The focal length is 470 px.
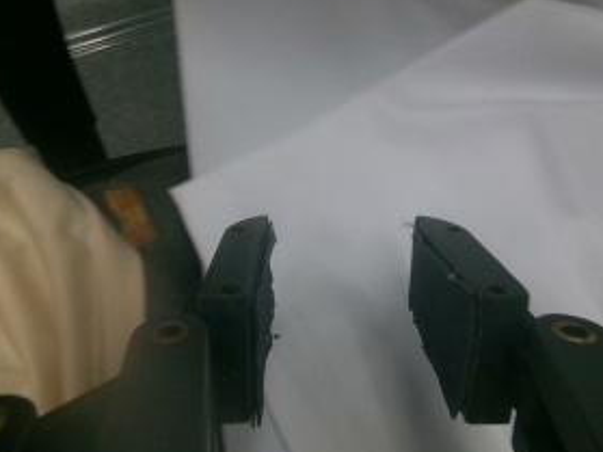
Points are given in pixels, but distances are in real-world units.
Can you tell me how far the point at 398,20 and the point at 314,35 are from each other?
2.8 centimetres

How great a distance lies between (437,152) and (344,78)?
0.127 feet

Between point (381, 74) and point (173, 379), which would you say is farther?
point (381, 74)

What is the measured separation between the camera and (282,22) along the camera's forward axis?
161mm

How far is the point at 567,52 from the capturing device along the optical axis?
137mm

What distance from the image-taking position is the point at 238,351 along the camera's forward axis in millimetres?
71

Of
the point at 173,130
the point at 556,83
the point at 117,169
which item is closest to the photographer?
the point at 556,83

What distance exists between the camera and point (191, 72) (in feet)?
0.494

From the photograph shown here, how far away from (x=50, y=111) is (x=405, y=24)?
12.97 inches

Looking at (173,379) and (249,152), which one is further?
(249,152)

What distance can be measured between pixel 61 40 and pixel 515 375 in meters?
0.381

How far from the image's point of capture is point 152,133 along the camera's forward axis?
3.442 ft

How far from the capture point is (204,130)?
13.9cm

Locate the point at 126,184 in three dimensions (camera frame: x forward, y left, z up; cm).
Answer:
(29.4, 11.0, 2.6)

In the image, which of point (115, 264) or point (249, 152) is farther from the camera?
point (115, 264)

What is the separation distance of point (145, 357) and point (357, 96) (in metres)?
0.108

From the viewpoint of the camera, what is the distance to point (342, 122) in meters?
0.142

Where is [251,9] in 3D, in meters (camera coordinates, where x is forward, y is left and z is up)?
(0.167, 0.018, 0.077)

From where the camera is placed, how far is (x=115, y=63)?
1.168 meters

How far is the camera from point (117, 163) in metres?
0.392

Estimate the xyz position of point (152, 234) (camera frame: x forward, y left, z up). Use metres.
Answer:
(0.258, 0.082, -0.005)

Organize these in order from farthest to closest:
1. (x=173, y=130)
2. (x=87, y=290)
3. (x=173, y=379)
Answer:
(x=173, y=130)
(x=87, y=290)
(x=173, y=379)

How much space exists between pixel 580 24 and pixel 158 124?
3.347ft
